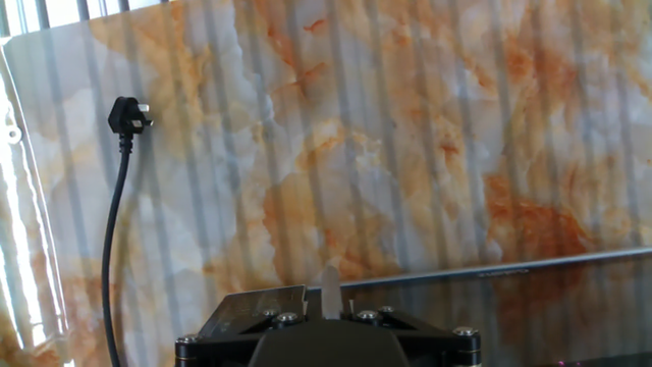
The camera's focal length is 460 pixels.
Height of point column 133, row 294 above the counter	0.0 centimetres
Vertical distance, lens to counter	46.9 centimetres
